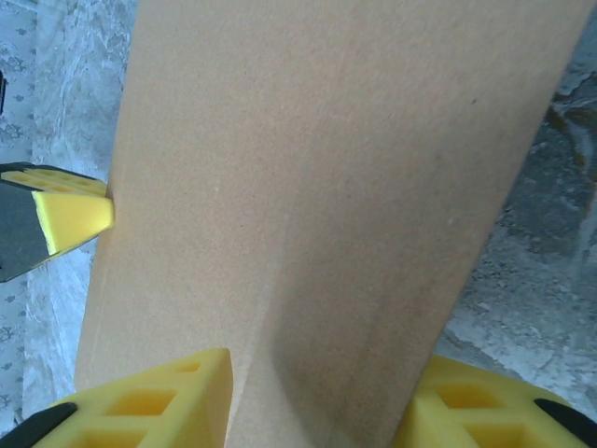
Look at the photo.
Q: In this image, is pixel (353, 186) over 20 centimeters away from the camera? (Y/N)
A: N
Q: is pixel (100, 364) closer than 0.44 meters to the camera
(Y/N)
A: Y
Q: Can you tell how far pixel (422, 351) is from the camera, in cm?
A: roughly 6.7 centimeters
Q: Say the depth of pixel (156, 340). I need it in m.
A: roughly 0.167 meters
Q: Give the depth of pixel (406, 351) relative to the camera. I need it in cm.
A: roughly 6.9 centimeters
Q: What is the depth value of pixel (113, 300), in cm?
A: roughly 20.9 centimeters
